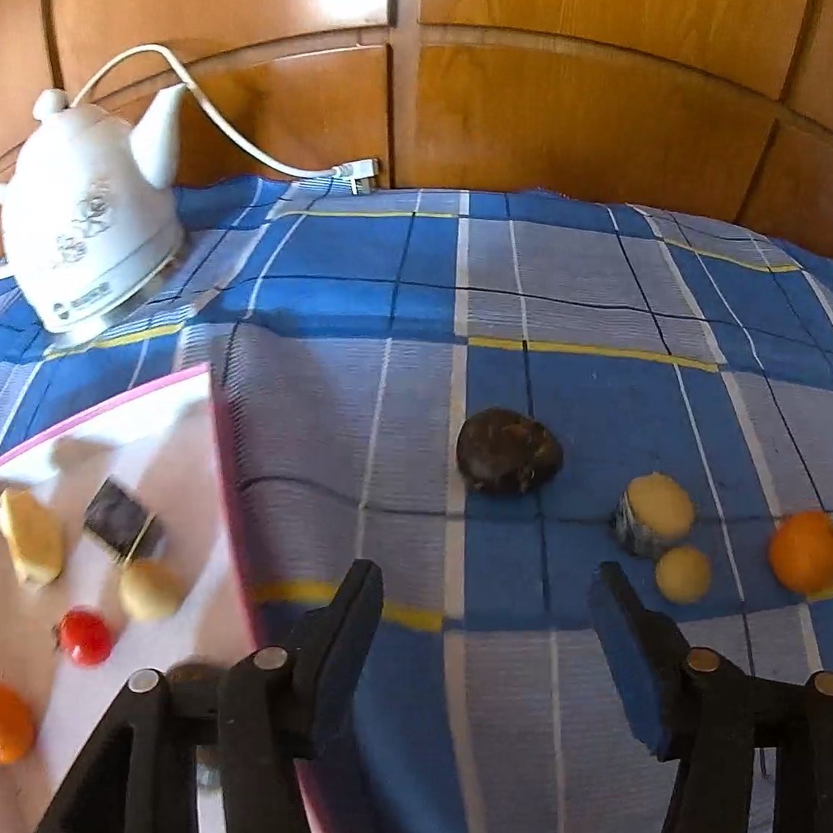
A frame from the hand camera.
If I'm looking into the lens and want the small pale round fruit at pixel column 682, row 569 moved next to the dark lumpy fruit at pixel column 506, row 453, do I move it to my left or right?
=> right
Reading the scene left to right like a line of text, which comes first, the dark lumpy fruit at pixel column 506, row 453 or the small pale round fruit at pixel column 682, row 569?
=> the dark lumpy fruit
